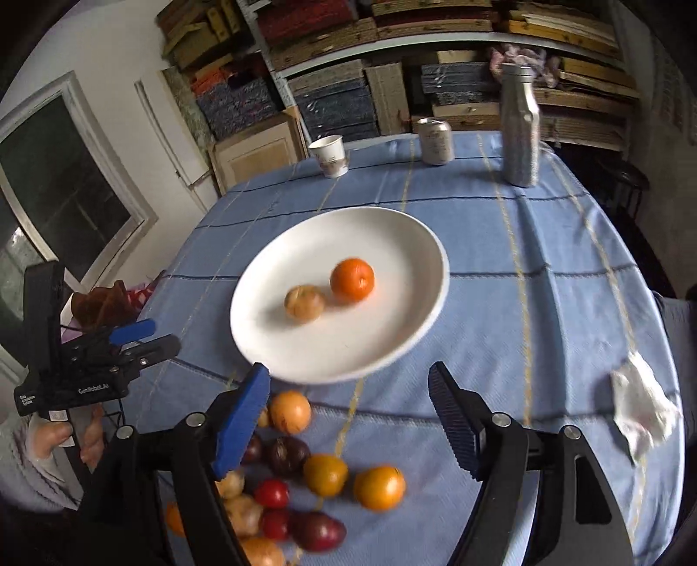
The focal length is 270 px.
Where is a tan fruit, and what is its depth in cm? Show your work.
Location: (304, 303)
Opposite edges: (285, 309), (324, 298)
Size in pixels = √((324 - 285)² + (309 - 298)²) = 41 px
True size ≈ 4.4 cm
Distance from the camera = focal length · true size / size in pixels = 270 · 4.4 / 41 = 29.0 cm
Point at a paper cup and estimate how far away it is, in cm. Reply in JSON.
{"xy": [330, 156], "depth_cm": 50.7}
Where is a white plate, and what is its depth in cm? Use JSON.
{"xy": [392, 348], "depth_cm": 23.1}
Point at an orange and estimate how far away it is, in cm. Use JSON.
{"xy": [352, 280], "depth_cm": 27.7}
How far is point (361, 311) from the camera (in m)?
0.288
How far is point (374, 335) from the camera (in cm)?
26.4
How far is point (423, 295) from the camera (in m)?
0.264
